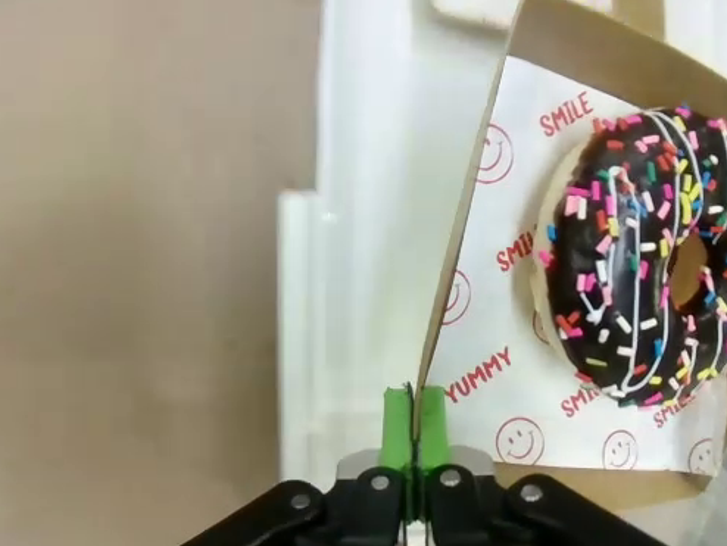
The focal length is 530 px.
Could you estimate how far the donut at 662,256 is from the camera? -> 4.8 in
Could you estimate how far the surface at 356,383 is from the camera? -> 9.9 in
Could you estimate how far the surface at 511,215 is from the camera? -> 5.8 in
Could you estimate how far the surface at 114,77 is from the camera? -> 8.5 in
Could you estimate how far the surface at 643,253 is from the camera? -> 4.8 in
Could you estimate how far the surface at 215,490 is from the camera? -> 10.3 in
